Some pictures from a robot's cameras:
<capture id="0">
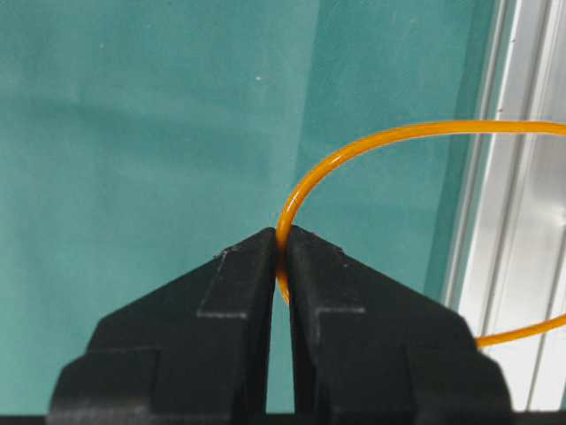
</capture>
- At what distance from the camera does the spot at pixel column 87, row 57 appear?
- Approx. 281 millimeters
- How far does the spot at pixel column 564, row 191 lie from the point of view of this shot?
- Approx. 267 millimeters
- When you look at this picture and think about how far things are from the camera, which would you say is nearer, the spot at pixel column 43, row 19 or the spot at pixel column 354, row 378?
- The spot at pixel column 354, row 378
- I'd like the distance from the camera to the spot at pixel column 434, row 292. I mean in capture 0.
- Approx. 307 millimeters
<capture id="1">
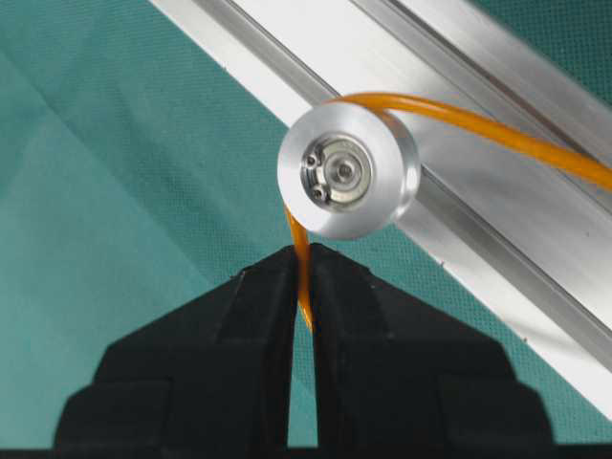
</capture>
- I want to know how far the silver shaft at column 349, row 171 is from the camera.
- Approx. 144 millimeters
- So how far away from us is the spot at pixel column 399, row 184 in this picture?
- Approx. 136 millimeters
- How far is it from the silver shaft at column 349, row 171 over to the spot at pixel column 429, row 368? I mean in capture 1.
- Approx. 73 millimeters
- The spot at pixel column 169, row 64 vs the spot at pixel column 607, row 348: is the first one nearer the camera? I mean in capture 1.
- No
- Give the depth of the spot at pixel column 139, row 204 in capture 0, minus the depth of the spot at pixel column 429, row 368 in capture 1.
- 217 millimeters
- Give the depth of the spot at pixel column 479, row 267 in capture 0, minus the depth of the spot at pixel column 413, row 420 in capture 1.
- 203 millimeters
